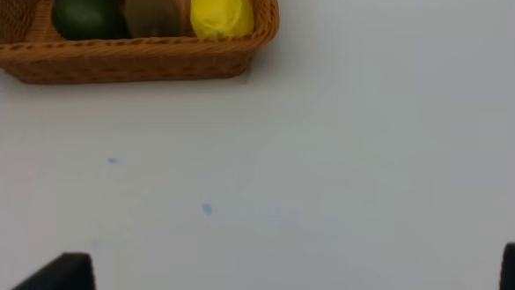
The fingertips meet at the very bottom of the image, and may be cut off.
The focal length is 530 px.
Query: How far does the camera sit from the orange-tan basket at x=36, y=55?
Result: 42.0 cm
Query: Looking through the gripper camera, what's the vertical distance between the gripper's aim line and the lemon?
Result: Up by 0.4 cm
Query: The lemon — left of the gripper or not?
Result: Yes
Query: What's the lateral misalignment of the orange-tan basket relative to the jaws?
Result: Left by 19.5 cm
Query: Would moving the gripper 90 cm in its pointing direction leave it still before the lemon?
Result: No
